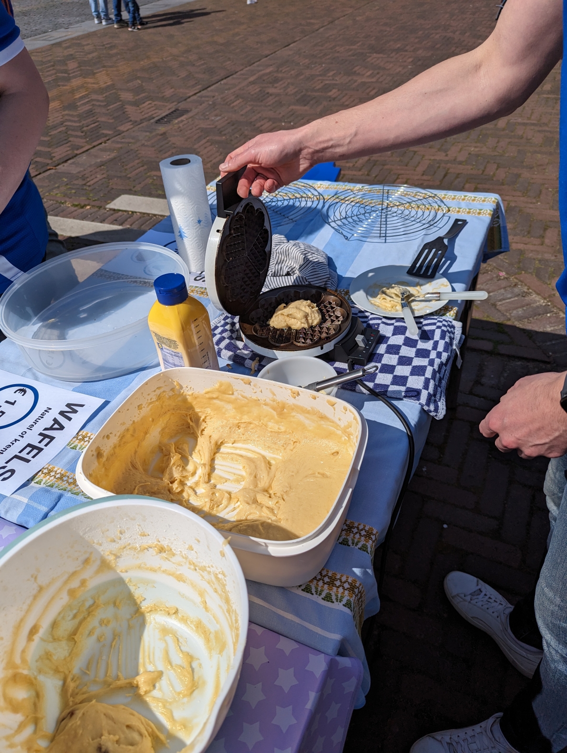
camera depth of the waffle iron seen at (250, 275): 113.2cm
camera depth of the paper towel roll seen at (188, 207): 128.0cm
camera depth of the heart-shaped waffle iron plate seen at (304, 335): 106.1cm
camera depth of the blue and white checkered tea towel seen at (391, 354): 109.1cm
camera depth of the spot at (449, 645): 130.3cm
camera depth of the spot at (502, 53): 100.9cm
